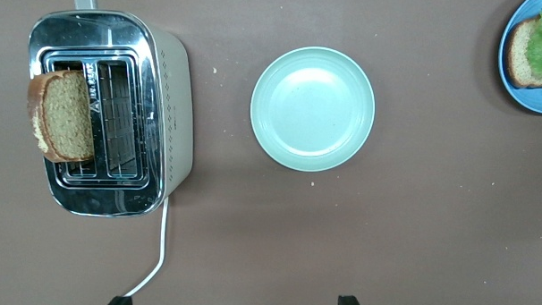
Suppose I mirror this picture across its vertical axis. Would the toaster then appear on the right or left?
right
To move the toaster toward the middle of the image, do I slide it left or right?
right
